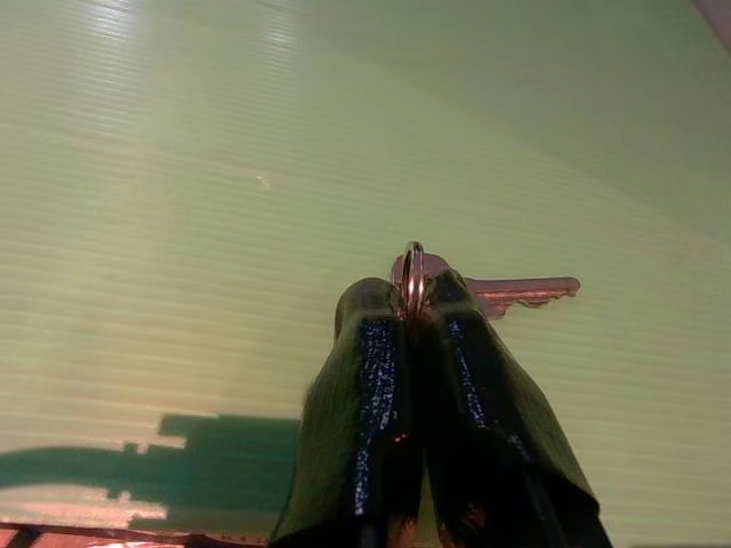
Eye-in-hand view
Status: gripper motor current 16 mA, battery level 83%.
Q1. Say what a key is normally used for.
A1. A key is normally used to lock and unlock things such as doors or padlocks.

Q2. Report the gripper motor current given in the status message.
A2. The gripper motor current is 16 mA.

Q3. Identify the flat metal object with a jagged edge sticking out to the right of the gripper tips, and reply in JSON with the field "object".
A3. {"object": "key"}

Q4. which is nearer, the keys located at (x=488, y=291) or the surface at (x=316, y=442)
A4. surface at (x=316, y=442)

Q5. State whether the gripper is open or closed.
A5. Closed on a metal ring

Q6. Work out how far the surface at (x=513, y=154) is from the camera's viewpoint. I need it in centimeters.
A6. 14.4

